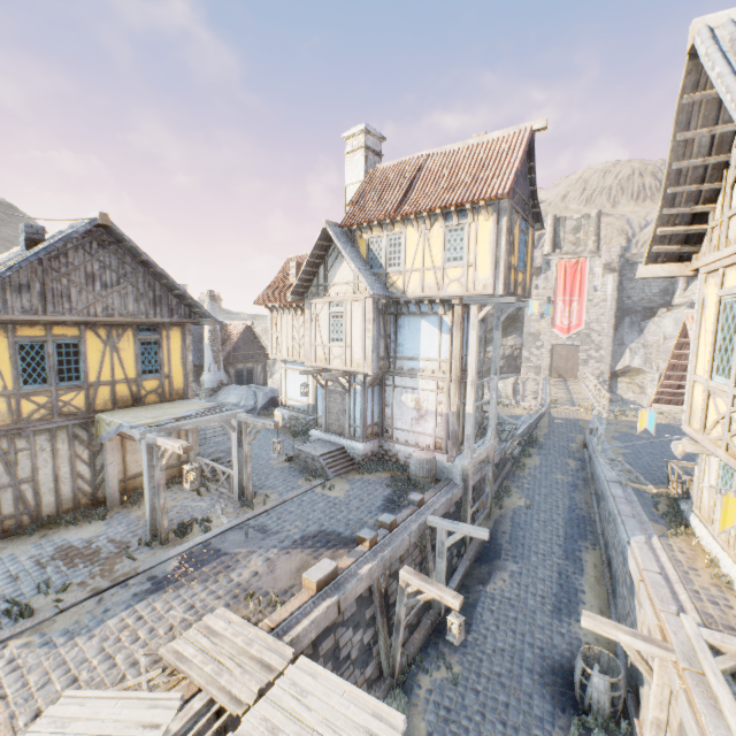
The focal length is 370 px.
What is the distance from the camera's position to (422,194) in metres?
13.8

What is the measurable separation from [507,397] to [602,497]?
31.8 meters

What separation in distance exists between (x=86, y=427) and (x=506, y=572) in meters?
14.9

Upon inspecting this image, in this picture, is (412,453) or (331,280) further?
(331,280)

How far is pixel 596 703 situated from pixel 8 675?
470 inches

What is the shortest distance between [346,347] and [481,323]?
5.79 metres

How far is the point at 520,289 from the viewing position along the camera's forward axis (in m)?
13.8

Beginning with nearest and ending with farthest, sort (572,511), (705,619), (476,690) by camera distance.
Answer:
(705,619), (476,690), (572,511)

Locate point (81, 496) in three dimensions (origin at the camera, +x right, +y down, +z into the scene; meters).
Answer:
(-8.85, 3.96, 11.35)

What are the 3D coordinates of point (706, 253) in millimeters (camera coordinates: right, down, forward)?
(5824, -1968, 6328)

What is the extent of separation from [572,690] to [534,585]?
11.3 feet

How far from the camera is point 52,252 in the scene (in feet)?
33.2

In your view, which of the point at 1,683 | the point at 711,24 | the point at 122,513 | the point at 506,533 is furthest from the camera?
the point at 506,533

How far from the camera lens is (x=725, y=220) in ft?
18.7

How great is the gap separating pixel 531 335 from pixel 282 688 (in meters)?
44.4

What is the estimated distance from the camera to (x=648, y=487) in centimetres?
1355

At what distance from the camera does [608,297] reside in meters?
40.2

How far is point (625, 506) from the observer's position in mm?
12008

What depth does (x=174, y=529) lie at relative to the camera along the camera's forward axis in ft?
33.1

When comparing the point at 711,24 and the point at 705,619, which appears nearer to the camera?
the point at 711,24

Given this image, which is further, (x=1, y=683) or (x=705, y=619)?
(x=705, y=619)

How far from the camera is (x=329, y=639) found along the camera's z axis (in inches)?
314

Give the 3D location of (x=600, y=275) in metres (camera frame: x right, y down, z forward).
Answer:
(25.55, -10.16, 40.38)
